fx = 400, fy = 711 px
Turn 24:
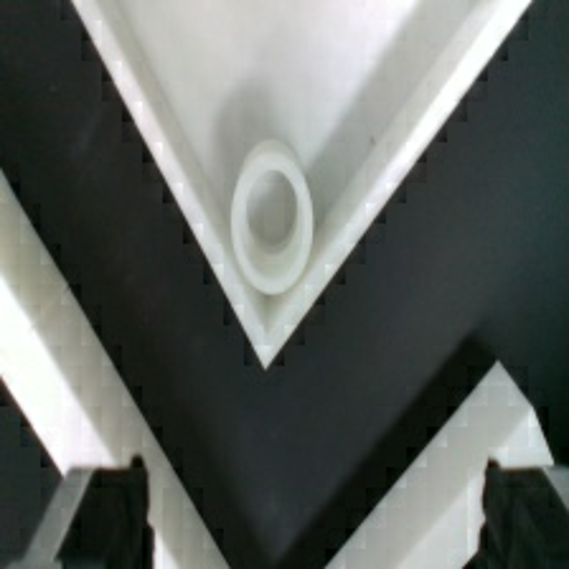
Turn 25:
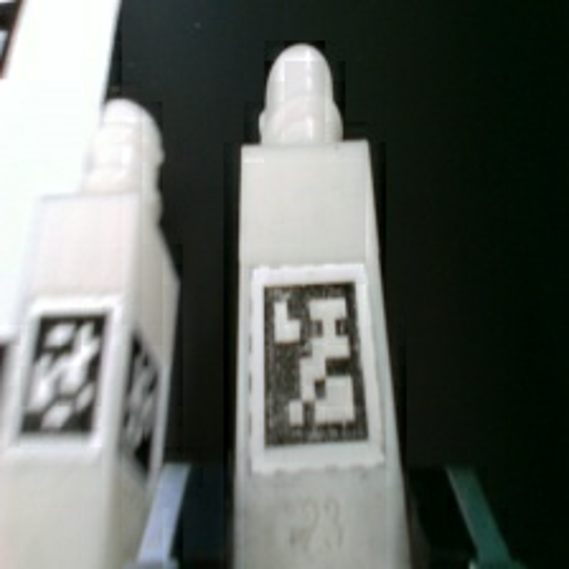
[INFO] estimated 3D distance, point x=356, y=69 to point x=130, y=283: 100 mm
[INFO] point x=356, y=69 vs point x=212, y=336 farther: point x=356, y=69
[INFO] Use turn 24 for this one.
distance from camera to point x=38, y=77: 173 mm
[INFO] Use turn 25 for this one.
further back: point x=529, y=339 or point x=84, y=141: point x=84, y=141
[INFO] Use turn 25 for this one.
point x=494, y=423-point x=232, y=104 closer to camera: point x=494, y=423
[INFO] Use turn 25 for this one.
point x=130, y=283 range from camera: 100 mm
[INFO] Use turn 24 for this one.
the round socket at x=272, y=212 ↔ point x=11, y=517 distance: 166 mm
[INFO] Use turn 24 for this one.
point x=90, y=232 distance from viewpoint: 185 mm
